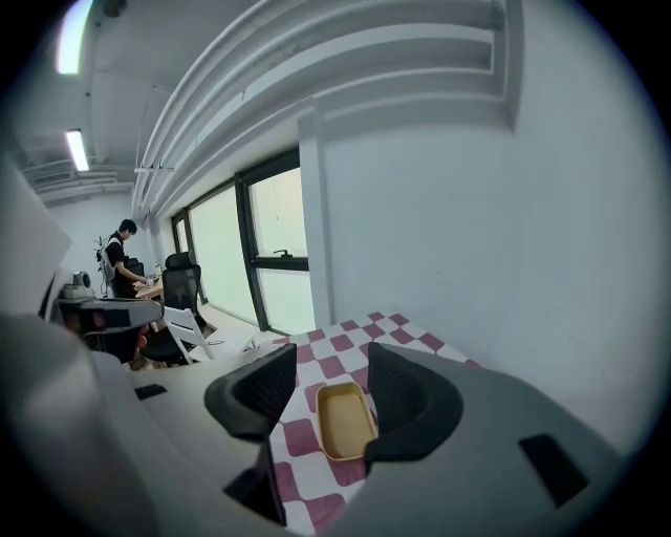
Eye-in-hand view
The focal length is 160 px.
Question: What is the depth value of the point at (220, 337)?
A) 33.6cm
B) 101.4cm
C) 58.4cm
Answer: B

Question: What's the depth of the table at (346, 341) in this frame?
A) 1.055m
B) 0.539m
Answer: B

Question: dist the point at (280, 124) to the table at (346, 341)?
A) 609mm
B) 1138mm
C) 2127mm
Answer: B

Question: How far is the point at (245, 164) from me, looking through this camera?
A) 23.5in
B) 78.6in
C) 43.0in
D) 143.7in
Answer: C

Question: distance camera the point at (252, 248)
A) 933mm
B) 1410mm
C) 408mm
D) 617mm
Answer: B

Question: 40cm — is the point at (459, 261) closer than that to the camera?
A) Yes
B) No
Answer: B

